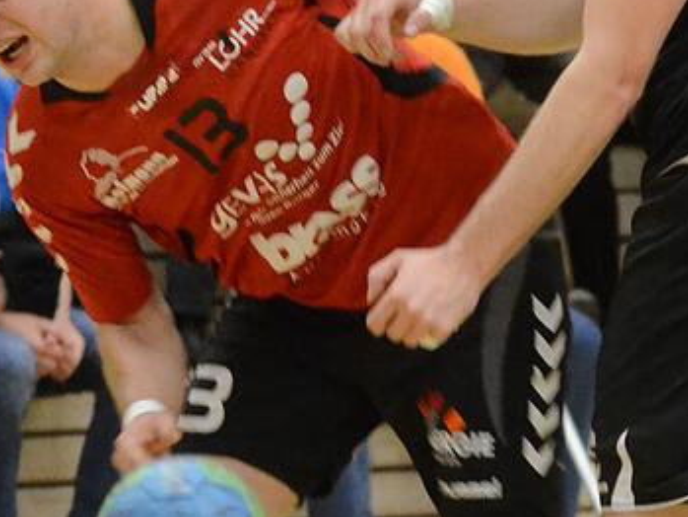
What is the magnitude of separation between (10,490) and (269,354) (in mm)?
5637

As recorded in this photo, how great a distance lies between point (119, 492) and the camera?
7307 millimetres

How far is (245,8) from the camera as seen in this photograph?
8135 mm

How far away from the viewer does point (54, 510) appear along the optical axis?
1504cm

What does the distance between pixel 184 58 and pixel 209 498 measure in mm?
1065

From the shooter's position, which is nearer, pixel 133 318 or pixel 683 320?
pixel 683 320

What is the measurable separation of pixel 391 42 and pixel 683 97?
59 cm

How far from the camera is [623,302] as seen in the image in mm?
6964

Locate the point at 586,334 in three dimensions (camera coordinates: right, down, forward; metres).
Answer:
(0.74, 0.23, 14.95)

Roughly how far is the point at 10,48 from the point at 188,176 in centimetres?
47

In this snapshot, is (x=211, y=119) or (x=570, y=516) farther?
(x=570, y=516)

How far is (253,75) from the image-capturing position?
319 inches

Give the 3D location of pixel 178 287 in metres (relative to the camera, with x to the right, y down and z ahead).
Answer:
(-0.49, 0.09, 14.65)

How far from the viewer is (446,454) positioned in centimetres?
867

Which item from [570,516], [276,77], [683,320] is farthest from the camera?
[570,516]

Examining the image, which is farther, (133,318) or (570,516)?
(570,516)

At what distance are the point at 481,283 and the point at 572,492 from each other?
857 centimetres

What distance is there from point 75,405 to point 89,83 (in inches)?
272

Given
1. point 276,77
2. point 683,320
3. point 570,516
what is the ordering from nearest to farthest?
point 683,320 → point 276,77 → point 570,516

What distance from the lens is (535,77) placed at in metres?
15.3

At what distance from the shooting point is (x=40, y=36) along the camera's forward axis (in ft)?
25.7

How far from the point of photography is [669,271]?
6865 millimetres

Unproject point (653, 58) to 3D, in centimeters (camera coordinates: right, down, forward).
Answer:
(41, -27, 658)
